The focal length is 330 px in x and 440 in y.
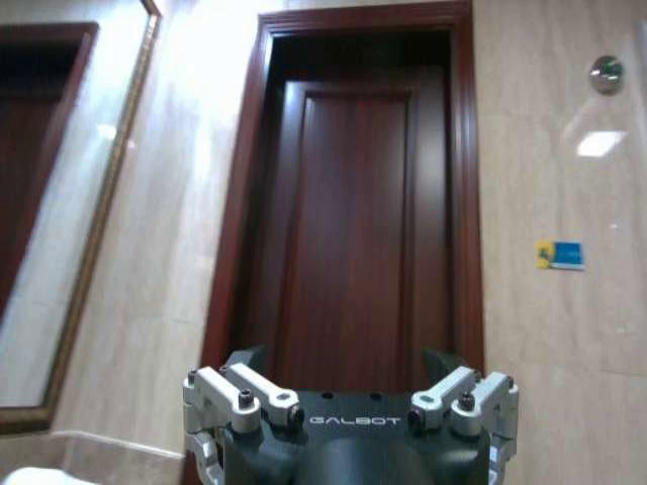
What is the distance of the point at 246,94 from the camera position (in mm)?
1132

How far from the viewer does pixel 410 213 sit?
3.483 feet

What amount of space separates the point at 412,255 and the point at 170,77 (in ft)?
3.298

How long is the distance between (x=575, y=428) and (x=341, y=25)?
1.118 m

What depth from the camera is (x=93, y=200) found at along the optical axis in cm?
107.5

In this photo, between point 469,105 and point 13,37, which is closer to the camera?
point 469,105

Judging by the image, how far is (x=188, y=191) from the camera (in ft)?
3.561

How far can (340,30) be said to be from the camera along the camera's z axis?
115.2 centimetres

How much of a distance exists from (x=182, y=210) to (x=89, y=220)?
0.302 meters

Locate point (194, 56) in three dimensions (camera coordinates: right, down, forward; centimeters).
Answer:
(-50.6, -53.3, 123.0)

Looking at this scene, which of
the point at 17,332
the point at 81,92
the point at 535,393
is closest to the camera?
the point at 535,393

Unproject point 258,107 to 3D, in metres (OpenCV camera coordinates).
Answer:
(-0.242, -0.353, 1.122)

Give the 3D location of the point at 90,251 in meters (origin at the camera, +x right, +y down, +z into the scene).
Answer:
(-0.696, 0.013, 0.949)

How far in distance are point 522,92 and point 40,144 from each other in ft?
5.725

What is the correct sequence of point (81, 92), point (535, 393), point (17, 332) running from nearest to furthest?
point (535, 393) → point (17, 332) → point (81, 92)

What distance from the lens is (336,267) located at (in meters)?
1.056

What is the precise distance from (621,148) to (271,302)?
1.085m

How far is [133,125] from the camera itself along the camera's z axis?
1.111m

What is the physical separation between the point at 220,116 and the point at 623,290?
1.246 meters

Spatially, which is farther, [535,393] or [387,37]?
[387,37]

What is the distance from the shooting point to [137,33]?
4.095 ft

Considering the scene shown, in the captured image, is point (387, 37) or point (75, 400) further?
point (387, 37)

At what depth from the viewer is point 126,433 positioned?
895 mm
